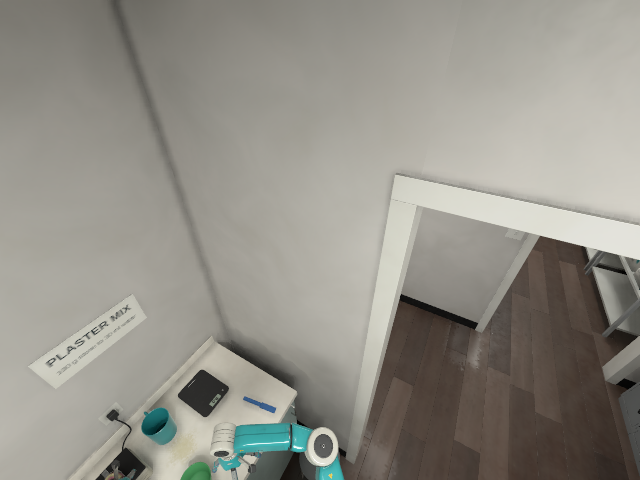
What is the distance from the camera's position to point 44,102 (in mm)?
765

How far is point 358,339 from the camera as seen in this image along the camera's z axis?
1.140m

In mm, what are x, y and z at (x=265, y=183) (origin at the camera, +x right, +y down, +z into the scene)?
(-182, -188, 925)

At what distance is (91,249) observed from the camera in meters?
0.977

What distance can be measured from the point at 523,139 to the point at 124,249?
1.291 meters

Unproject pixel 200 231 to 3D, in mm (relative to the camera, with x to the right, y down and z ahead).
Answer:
(-563, -40, 1308)

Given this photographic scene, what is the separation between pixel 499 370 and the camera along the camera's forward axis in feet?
8.236

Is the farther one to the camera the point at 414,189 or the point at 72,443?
the point at 72,443

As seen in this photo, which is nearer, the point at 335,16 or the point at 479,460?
the point at 335,16

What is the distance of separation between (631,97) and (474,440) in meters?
2.485

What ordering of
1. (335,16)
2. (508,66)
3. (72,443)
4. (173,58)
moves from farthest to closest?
(72,443), (173,58), (335,16), (508,66)

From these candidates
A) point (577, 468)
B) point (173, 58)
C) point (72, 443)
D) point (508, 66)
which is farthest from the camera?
point (577, 468)

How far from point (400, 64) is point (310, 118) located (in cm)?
24.9

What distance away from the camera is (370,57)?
57.7cm

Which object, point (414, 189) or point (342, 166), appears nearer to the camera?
point (414, 189)

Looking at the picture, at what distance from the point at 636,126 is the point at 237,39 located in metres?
0.826

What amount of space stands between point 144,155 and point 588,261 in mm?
5012

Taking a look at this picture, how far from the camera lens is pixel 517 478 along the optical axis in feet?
6.261

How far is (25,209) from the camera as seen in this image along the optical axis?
0.796 m

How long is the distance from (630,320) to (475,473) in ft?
7.612

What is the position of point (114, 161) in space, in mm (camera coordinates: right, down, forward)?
(-709, -271, 958)

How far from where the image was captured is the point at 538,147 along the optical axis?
51.9 centimetres

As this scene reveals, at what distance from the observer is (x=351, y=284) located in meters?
0.982
